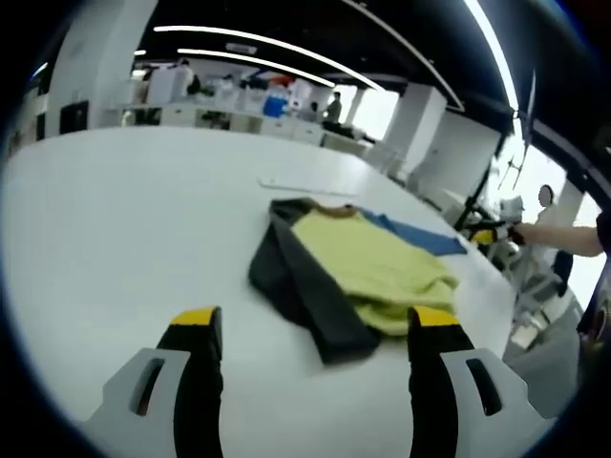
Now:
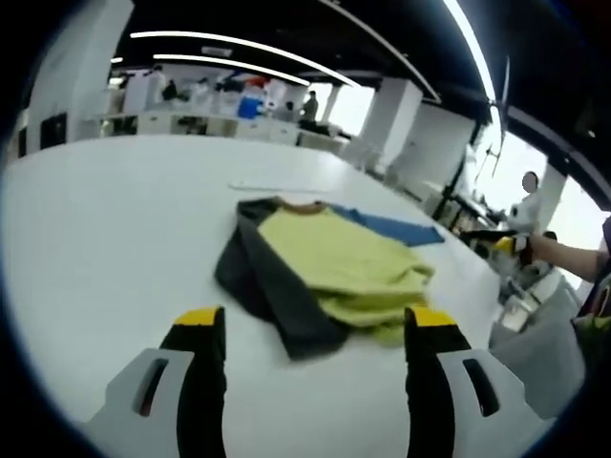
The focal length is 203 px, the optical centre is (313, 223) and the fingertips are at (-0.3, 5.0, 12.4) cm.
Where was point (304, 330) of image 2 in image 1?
[344, 337]
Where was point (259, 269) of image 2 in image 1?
[296, 272]
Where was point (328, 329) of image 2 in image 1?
[365, 337]
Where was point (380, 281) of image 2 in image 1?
[410, 290]
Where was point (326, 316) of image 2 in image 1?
[364, 323]
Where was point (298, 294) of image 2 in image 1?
[335, 300]
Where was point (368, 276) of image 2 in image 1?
[400, 284]
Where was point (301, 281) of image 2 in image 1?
[338, 286]
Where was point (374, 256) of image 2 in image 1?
[404, 264]
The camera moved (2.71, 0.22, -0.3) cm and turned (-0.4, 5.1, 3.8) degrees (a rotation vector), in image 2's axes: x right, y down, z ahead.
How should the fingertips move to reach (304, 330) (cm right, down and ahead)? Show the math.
Match in image 1: (344, 337)
Lens distortion: too large to triangulate
Estimated depth ≈ 17.3 cm
Right of the camera ≈ -0.9 cm
Down from the camera ≈ 10.1 cm
Offset = (right, down, depth) − fingertips = (-0.9, 10.1, 17.3) − (-0.3, 5.0, 12.4) = (-0.6, 5.1, 4.9) cm
Between the fingers? no
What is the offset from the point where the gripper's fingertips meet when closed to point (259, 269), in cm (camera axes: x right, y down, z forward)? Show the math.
Match in image 1: (296, 272)
Lens distortion: too large to triangulate
Estimated depth ≈ 22.5 cm
Right of the camera ≈ -6.3 cm
Down from the camera ≈ 5.3 cm
Offset = (right, down, depth) − fingertips = (-6.3, 5.3, 22.5) − (-0.3, 5.0, 12.4) = (-6.0, 0.3, 10.1) cm
Between the fingers? no
